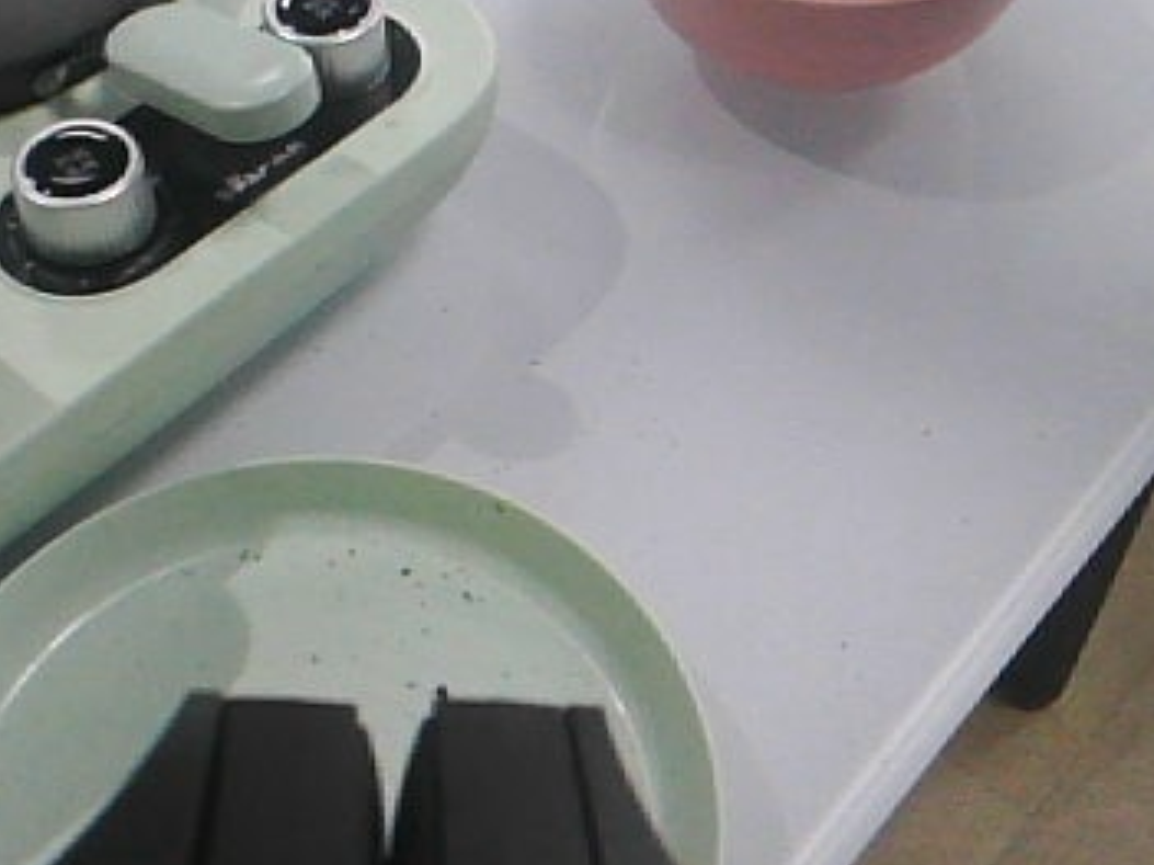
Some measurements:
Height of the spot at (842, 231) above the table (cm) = 0.0
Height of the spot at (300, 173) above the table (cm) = 5.9
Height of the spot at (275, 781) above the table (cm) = 25.3
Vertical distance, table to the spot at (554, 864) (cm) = 25.8
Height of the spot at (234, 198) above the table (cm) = 5.9
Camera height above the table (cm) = 34.7
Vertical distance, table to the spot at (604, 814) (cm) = 25.3
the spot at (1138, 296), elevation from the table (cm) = 0.0
